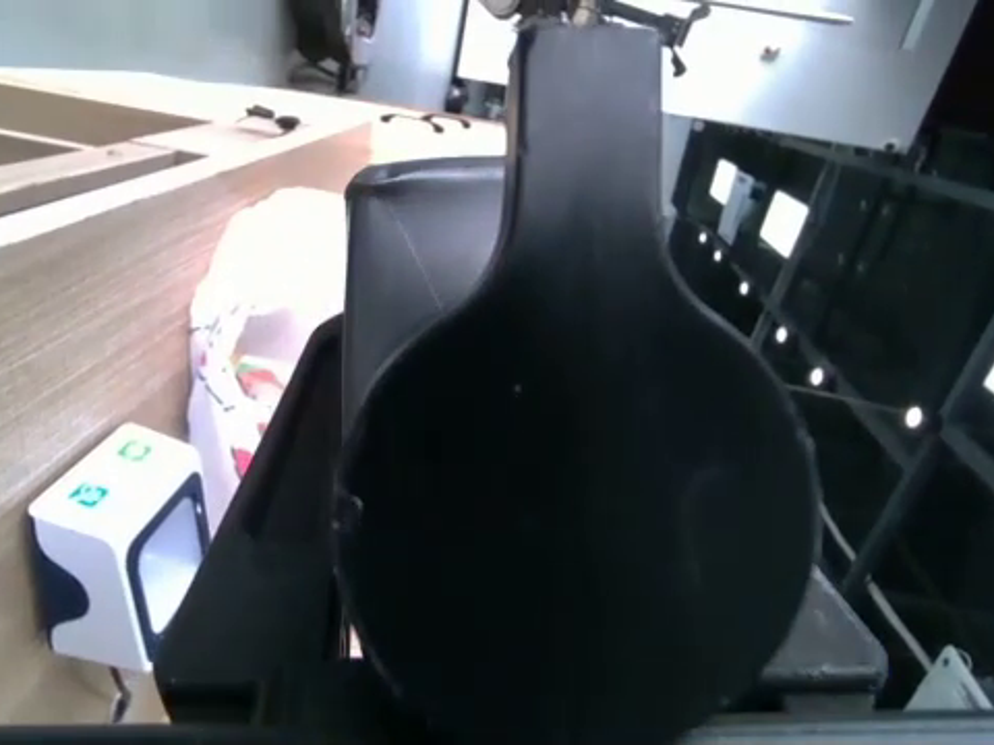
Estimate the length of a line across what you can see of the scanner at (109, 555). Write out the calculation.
Physical span ≈ 13.7 cm
Edge pixels: (83, 660), (141, 427)
Span in pixels = √((141 − 83)² + (660 − 427)²) = 240 px
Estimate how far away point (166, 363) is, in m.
0.476
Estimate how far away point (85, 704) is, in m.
0.477
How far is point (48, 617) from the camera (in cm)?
37.9
